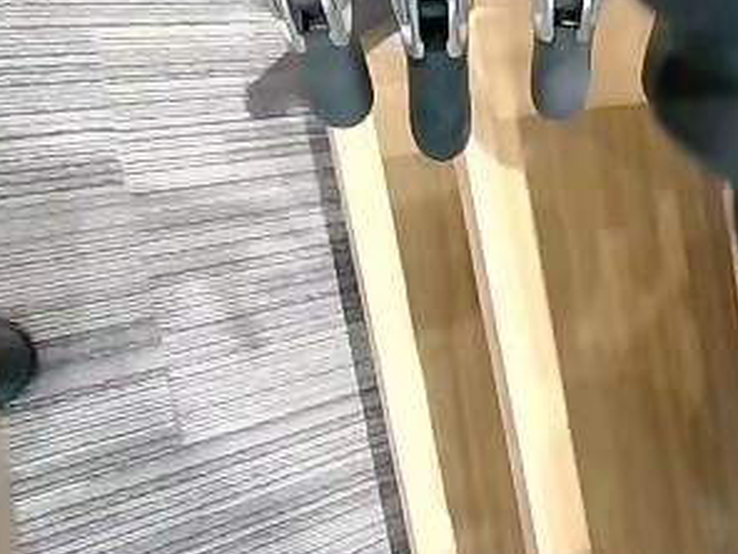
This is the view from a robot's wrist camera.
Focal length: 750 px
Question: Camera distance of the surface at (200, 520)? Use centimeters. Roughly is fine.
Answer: 56 centimeters

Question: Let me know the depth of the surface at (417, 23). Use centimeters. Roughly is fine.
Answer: 15 centimeters

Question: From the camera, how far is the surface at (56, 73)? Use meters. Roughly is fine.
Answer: 0.52 meters

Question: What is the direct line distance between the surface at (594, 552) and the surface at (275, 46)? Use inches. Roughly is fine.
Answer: 16 inches

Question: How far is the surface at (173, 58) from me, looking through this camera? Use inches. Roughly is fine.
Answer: 22 inches

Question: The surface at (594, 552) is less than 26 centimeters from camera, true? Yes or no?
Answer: no

